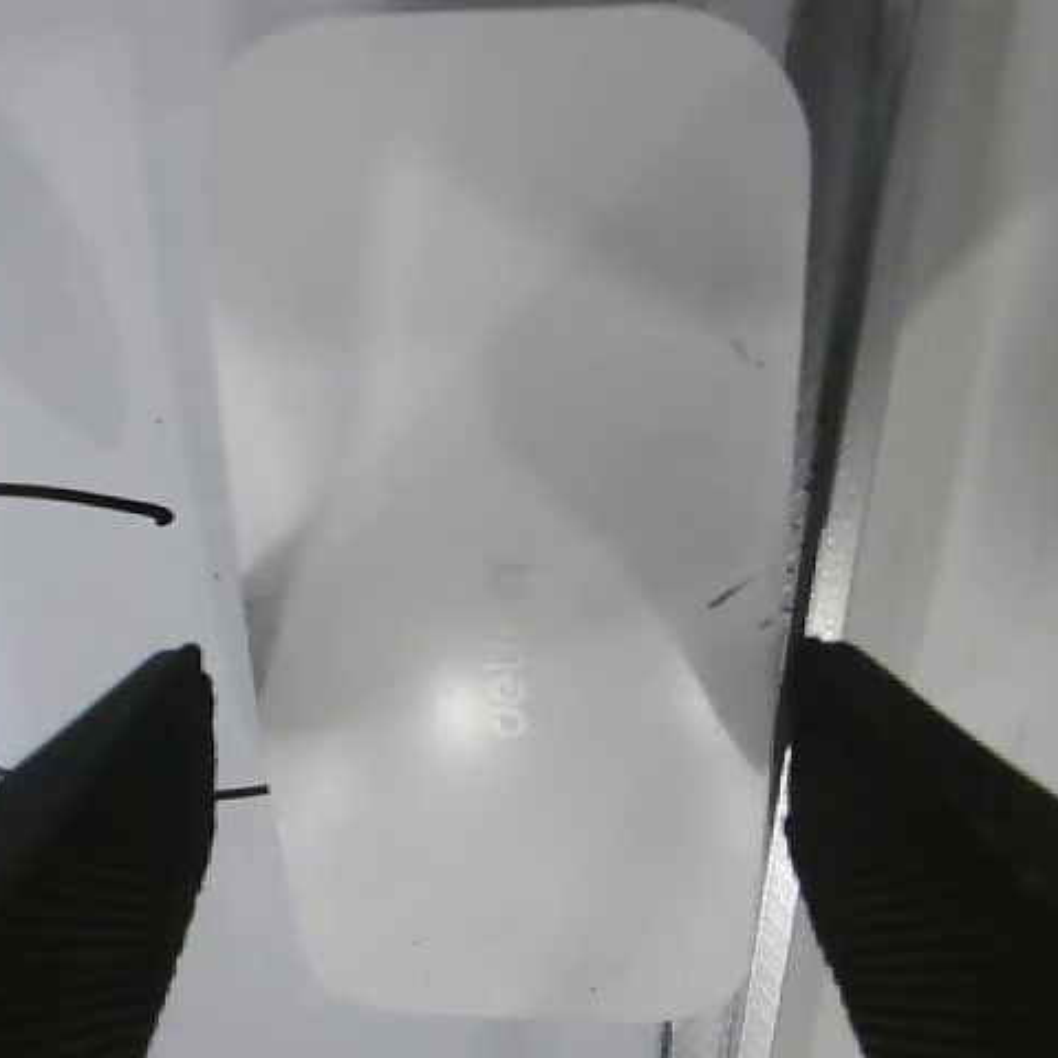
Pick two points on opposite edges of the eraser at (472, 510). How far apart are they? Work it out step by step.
True span ≈ 6.0 cm
Edge pixels: (233, 507), (793, 516)
Apparent span = √((793 − 233)² + (516 − 507)²) = 560 px
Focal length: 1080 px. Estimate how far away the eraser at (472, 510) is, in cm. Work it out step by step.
Depth = focal length × true span / apparent span = 1080 × 6.0 / 560 = 11.6 cm
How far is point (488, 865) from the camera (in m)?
0.134
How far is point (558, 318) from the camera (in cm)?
10.7
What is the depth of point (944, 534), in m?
0.155
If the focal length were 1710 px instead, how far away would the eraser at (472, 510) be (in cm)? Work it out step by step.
Depth = focal length × true span / apparent span = 1710 × 6.0 / 560 = 18.3 cm
